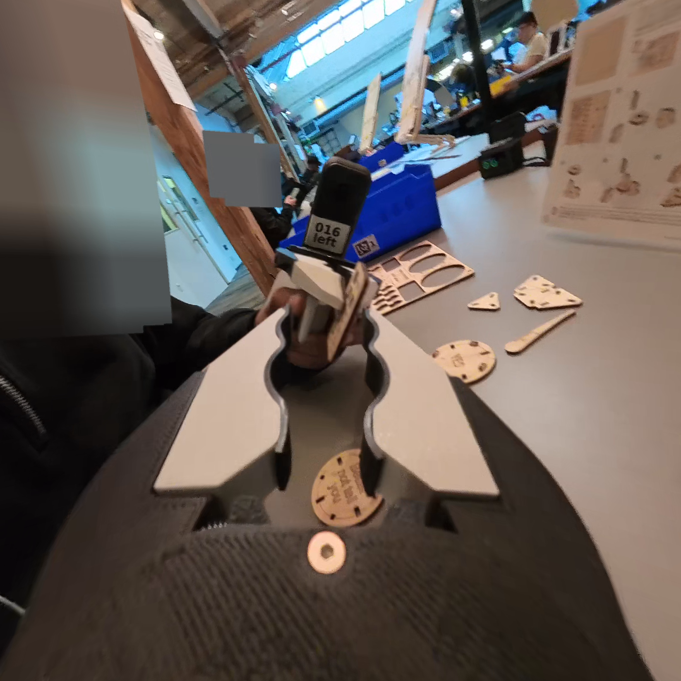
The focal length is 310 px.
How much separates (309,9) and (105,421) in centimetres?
685.8

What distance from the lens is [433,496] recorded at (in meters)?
0.064

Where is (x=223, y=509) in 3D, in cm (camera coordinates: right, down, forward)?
(-2.4, 3.5, 6.3)

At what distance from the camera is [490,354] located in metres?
0.244

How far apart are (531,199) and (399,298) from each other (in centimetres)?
27.3

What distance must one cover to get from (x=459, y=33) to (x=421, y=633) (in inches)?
276.23

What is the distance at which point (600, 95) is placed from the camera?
0.277m

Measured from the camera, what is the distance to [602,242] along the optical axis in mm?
304

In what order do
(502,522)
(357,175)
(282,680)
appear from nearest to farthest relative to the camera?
(282,680) → (502,522) → (357,175)

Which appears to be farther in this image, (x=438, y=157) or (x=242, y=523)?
(x=438, y=157)

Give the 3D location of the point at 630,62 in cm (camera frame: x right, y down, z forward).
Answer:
(22.5, -21.8, 25.1)

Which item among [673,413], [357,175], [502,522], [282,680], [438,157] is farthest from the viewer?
[438,157]

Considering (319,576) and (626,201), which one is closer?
(319,576)

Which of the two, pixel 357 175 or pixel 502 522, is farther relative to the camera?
pixel 357 175

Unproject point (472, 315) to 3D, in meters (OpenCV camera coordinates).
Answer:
(0.124, -0.024, 0.300)

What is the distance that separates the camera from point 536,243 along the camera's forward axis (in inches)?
14.07

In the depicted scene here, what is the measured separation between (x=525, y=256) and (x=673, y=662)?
0.322m

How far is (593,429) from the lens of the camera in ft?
0.559

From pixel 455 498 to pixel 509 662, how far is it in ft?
0.081

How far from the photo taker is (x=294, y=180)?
306.4 cm

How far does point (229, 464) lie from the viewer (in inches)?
2.62

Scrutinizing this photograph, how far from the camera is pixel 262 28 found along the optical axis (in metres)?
4.830

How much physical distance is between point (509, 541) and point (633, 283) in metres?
0.278
